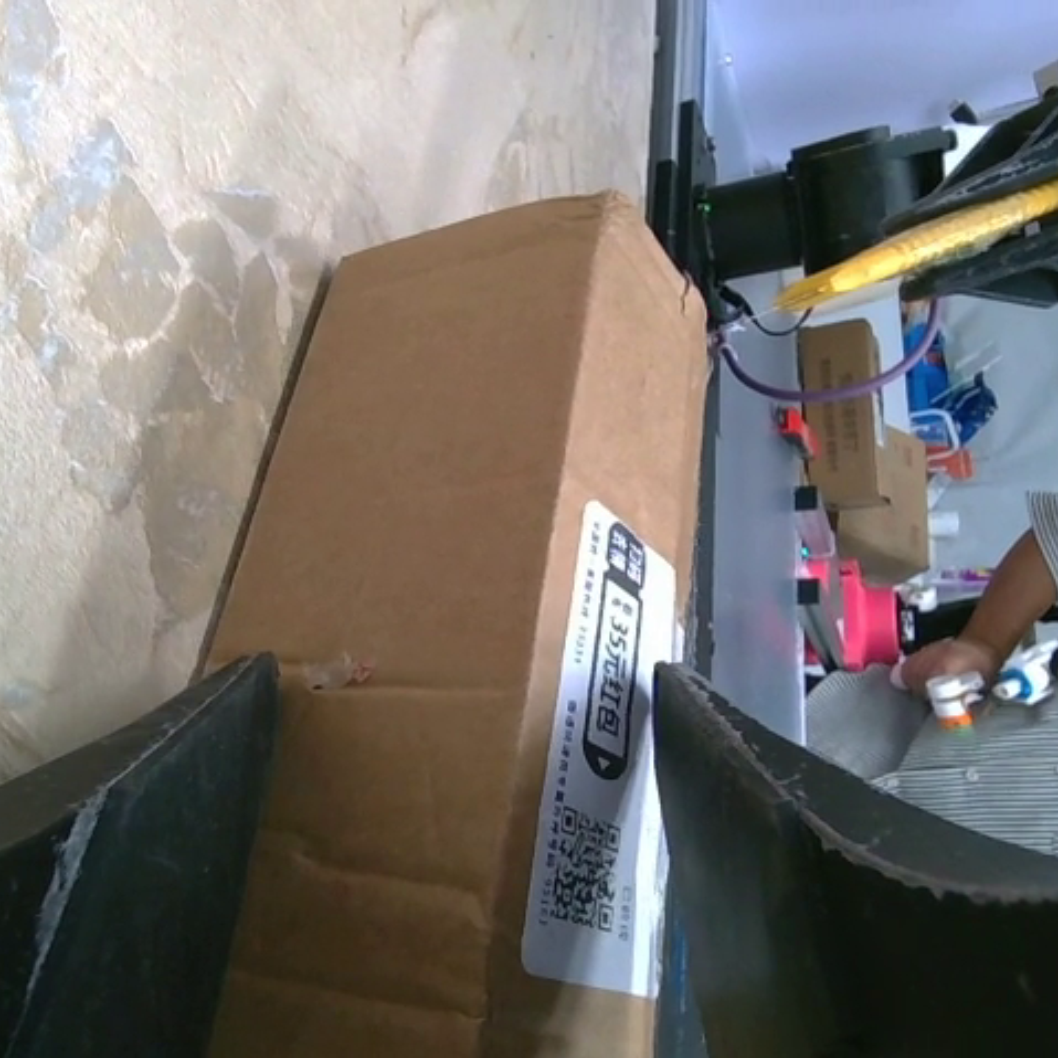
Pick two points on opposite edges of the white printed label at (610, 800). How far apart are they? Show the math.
True size ~ 7.2 cm
Edge pixels: (586, 985), (645, 547)
Size in pixels = sqrt((645 - 586)**2 + (985 - 547)**2) = 442 px
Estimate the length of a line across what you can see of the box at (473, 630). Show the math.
True size ~ 8.6 cm
Edge pixels: (221, 610), (676, 647)
Size in pixels = sqrt((676 - 221)**2 + (647 - 610)**2) = 457 px
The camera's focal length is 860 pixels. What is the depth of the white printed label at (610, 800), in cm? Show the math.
Depth = focal length * true size / size in pixels = 860 * 7.2 / 442 = 14.0 cm
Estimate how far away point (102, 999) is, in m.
0.08
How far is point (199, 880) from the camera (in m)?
0.11
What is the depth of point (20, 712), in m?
0.13
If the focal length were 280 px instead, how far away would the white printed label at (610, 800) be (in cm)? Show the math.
Depth = focal length * true size / size in pixels = 280 * 7.2 / 442 = 4.6 cm
